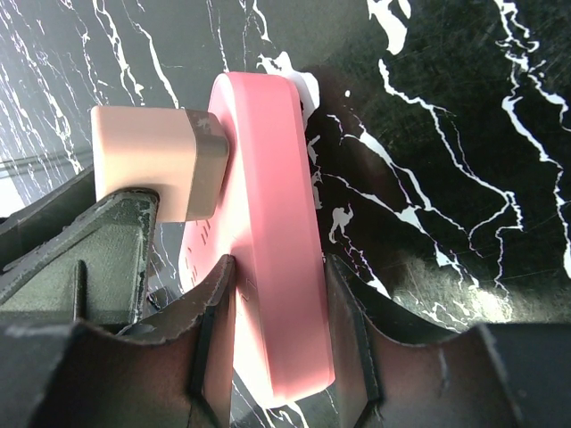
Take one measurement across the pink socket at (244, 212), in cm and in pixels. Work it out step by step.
Physical size ≈ 12.8 cm
Edges: (228, 73), (268, 408)
Size in pixels = √((268 - 228)² + (408 - 73)²) = 337 px
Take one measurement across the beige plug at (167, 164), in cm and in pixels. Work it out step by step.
Physical size ≈ 4.4 cm
Edges: (94, 162), (225, 166)
Size in pixels = √((225 - 94)² + (166 - 162)²) = 131 px
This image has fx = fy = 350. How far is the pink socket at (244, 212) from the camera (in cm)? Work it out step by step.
Depth = focal length · physical size / size in pixels = 350 · 12.8 / 337 = 13.3 cm
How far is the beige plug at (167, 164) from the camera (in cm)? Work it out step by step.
Depth = focal length · physical size / size in pixels = 350 · 4.4 / 131 = 11.8 cm
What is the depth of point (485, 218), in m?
0.12
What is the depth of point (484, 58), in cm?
10.3
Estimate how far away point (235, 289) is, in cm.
13.1
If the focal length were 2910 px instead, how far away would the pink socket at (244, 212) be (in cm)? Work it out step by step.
Depth = focal length · physical size / size in pixels = 2910 · 12.8 / 337 = 110.5 cm
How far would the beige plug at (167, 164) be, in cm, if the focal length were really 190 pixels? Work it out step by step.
Depth = focal length · physical size / size in pixels = 190 · 4.4 / 131 = 6.4 cm
